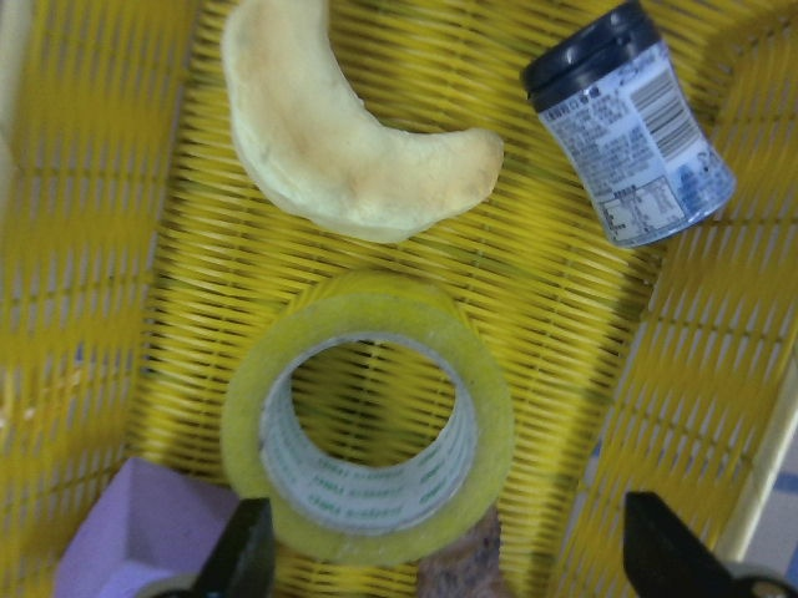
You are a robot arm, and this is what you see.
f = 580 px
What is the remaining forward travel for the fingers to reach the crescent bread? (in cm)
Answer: 5.9cm.
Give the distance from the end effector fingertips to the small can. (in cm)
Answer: 13.9cm.
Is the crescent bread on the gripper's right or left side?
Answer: Left.
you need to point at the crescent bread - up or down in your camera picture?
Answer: Up.
